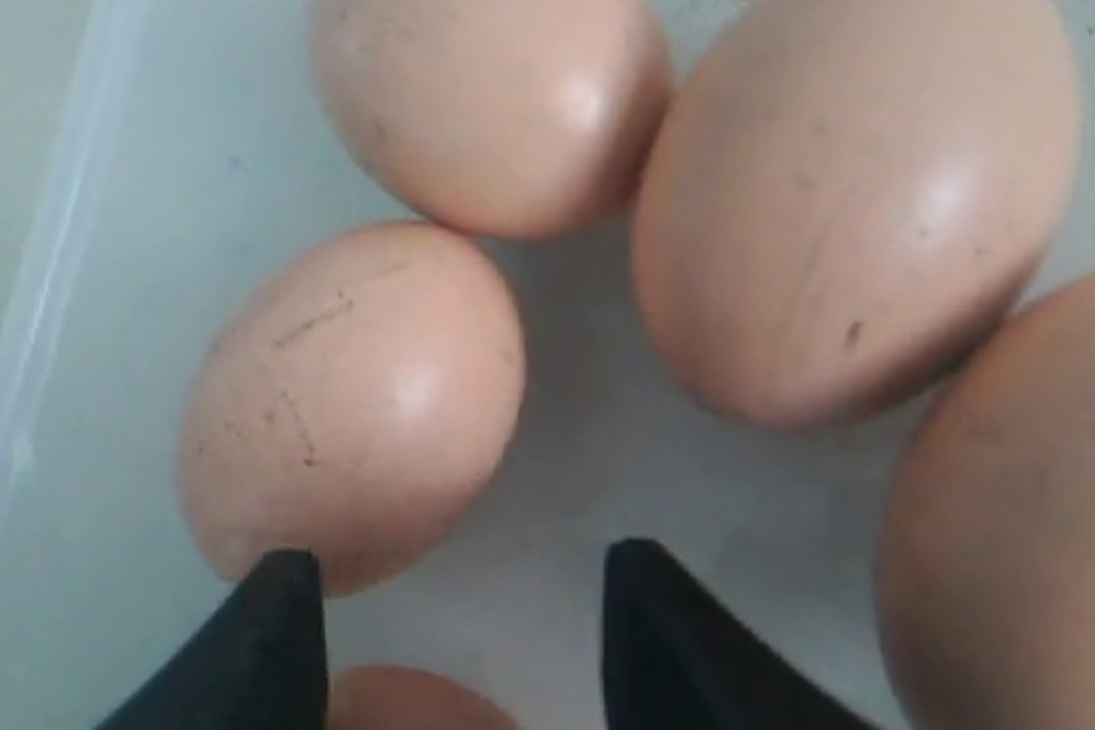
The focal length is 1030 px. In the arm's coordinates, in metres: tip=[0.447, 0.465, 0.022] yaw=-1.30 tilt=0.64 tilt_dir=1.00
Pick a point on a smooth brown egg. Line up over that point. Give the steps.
Smooth brown egg: at (999, 573)
Spot straight below the gripper: (565, 587)
Offset right in the picture ≈ 0.055 m
Offset up in the picture ≈ 0.011 m
Picture right, in the arm's axes = (cos(yaw), sin(yaw)) = (cos(-1.30), sin(-1.30)) = (0.267, -0.964)
Picture up, in the arm's axes = (-sin(yaw), cos(yaw)) = (0.964, 0.267)
Move = offset right × picture right + offset up × picture up = 0.055 × (0.267, -0.964) + 0.011 × (0.964, 0.267) = (0.025, -0.050) m
Goal = tip + move = (0.447, 0.465) + (0.025, -0.050) = (0.472, 0.415) m
Length of the move = √(0.025² + (-0.050)²) = 0.056 m
Lined up to begin with (within 0.02 m)? 0.056 ≥ 0.02, so no
